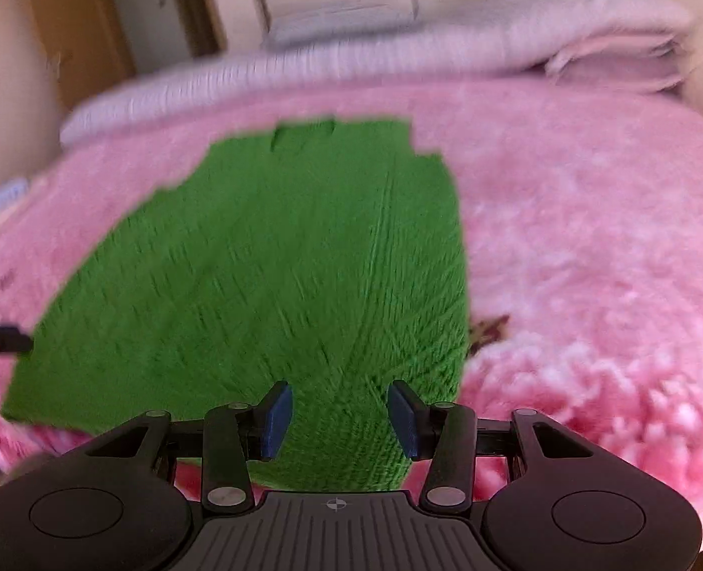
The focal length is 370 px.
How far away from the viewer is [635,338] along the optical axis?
19.0 centimetres

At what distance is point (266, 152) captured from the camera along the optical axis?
1.633 feet

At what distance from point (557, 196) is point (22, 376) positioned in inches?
21.54

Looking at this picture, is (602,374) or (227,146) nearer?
(602,374)

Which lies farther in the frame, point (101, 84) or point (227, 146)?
point (101, 84)

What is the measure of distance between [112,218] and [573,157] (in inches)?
25.07

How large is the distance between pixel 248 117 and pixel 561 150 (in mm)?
572

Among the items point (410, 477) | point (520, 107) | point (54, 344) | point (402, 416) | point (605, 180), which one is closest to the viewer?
point (402, 416)

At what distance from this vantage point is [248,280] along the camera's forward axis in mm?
287

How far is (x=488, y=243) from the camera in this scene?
28.5 cm

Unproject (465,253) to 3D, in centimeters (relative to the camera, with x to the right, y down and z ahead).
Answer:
(8.8, -2.5, 27.9)

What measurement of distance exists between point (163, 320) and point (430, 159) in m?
0.33

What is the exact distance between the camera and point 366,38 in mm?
698

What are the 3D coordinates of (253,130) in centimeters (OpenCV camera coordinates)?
(-16.6, -27.0, 59.4)

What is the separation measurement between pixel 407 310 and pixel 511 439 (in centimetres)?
16.0

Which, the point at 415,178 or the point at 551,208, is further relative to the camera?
the point at 415,178

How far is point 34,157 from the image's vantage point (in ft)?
4.22

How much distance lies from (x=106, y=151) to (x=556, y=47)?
107.4 cm

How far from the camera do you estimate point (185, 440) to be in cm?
7.9

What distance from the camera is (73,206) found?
0.56 m

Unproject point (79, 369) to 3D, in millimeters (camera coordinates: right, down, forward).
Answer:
(-221, 67, 240)

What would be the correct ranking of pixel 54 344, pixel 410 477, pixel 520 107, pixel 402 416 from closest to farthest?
1. pixel 402 416
2. pixel 410 477
3. pixel 54 344
4. pixel 520 107

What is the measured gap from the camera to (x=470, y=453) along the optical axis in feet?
0.23
